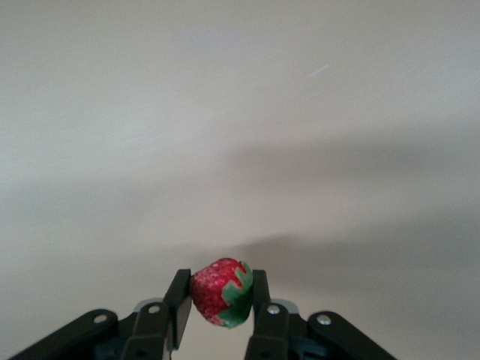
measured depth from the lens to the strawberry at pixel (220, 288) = 0.13 metres
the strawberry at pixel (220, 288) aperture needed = 0.03 metres
